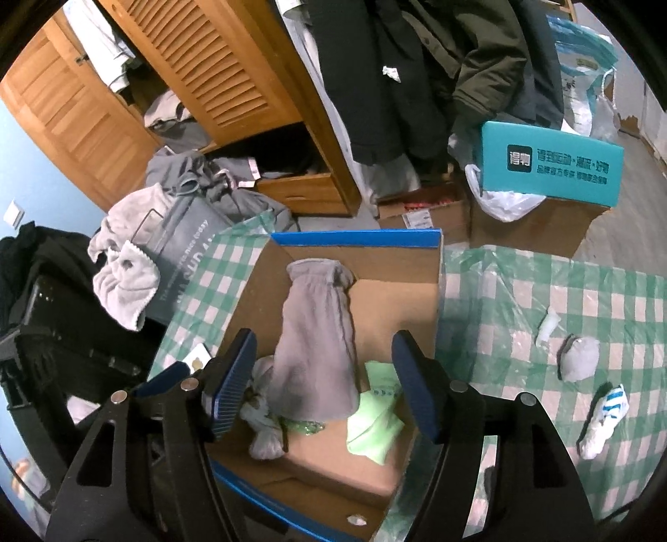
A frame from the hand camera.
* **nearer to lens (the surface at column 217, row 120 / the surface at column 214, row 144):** the surface at column 217, row 120
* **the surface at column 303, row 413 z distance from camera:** 26.6 cm
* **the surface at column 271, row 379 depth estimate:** 29.7 cm
